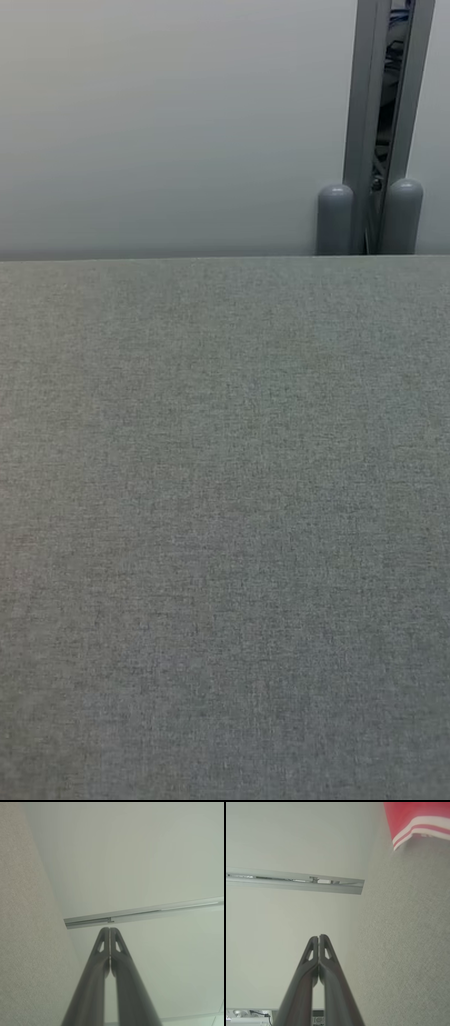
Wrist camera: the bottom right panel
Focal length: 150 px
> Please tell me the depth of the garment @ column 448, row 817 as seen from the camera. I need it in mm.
152
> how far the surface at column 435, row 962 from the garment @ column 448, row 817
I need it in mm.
138
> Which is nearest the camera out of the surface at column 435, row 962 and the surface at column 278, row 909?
surface at column 435, row 962
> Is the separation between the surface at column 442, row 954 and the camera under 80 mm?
no
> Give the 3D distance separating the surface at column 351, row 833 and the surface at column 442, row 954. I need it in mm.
582
